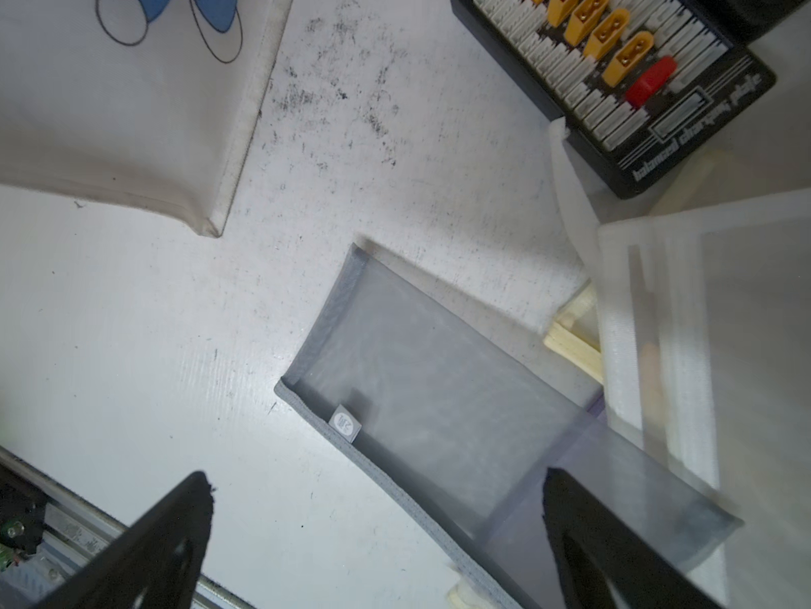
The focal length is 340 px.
For the fingers to line up with the black connector board at column 694, row 77, the hand should shift 0.15 metres right.
Relative to the end effector, the grey pouch at column 468, row 428 falls on the right.
Aiming the end effector at the black connector board at column 694, row 77 requires, in the camera image, a move up.
